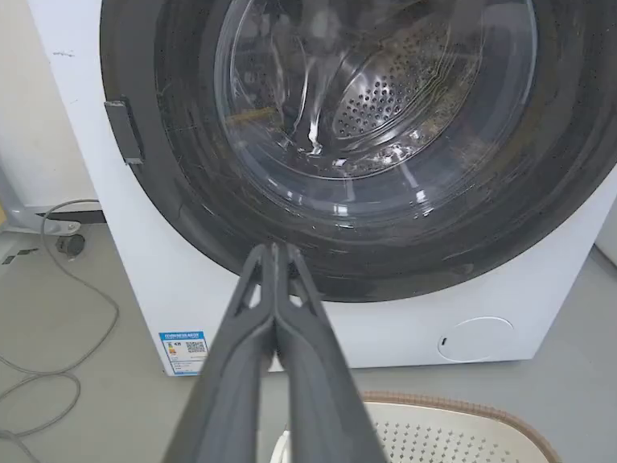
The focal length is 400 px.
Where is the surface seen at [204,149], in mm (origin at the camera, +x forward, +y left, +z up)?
(405, 110, 86)

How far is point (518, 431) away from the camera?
0.450 m

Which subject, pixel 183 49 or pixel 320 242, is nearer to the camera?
pixel 183 49

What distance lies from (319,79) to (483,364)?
0.559m

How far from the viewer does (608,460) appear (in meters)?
0.562

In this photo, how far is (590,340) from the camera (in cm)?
73.4

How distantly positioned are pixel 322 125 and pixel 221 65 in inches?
5.26

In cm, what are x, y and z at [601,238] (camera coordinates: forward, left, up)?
(90.4, -65.4, -1.6)

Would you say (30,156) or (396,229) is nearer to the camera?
(396,229)

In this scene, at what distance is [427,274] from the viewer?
472 mm

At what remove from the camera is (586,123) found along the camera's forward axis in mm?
378

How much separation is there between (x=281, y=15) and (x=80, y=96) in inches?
8.39

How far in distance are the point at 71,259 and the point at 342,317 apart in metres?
0.774

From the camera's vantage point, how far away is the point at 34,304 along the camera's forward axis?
853mm

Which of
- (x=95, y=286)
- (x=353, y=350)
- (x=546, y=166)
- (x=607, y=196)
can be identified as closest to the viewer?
(x=546, y=166)

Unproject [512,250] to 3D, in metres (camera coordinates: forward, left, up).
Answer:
(0.454, -0.227, -0.021)

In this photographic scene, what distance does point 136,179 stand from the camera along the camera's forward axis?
429 mm

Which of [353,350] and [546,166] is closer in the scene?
[546,166]

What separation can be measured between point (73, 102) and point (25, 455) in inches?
22.49

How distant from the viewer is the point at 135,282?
1.719 ft

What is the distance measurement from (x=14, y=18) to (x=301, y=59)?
29.67 inches

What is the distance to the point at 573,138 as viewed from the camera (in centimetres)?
38.7

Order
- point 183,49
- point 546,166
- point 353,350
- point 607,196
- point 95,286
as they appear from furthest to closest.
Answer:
point 95,286
point 353,350
point 607,196
point 546,166
point 183,49
